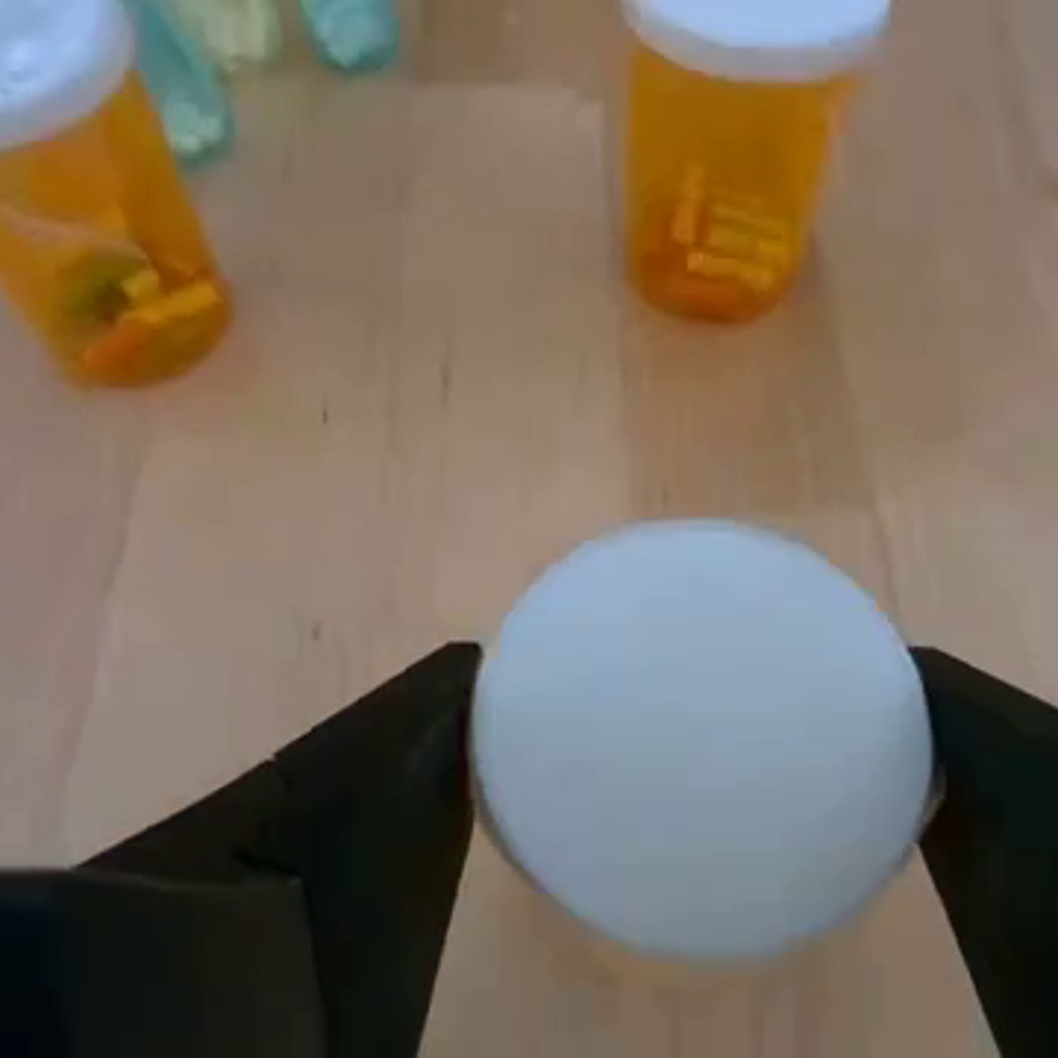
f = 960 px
open gripper how much for the round white cap at (700, 745), in mm? No need to be exact. 43 millimetres
